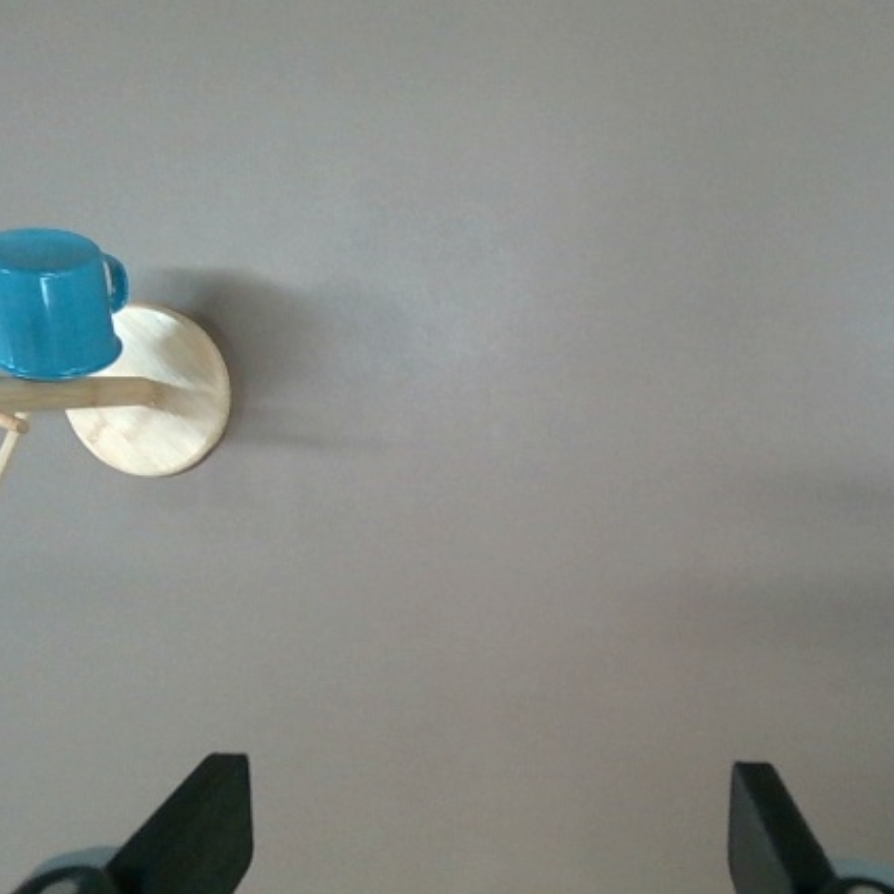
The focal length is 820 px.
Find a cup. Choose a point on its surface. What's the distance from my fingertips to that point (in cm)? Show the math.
Where the fingertips would meet: pixel (491, 807), depth ≈ 16.4 cm
Cup: pixel (53, 289), depth ≈ 46.5 cm
Ahead = object depth - fingertip depth = 46.5 - 16.4 = 30.1 cm
Right of the fingertips ≈ -27.1 cm
Down from the fingertips ≈ -18.3 cm
Straight-line distance = sqrt(ahead^2 + right^2 + down^2) = sqrt(30.1^2 + (-27.1)^2 + (-18.3)^2) = 44.4 cm
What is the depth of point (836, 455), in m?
0.596
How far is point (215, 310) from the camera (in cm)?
61.5
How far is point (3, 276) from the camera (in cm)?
45.2
